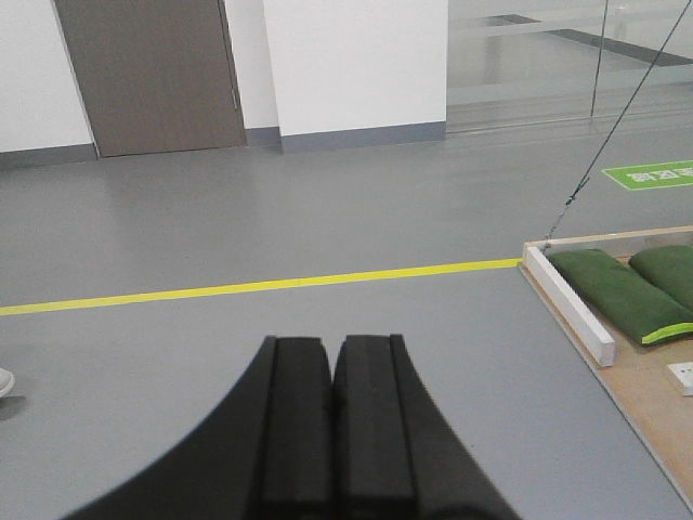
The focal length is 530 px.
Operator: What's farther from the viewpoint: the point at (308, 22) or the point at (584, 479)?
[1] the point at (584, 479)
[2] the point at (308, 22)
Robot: 2
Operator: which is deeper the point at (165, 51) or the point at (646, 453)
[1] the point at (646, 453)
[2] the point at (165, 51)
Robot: 2
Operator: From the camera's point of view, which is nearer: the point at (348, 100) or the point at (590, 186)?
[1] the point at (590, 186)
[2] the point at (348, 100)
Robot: 1
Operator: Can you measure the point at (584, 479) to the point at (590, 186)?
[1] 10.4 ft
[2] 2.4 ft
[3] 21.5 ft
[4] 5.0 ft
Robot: 4
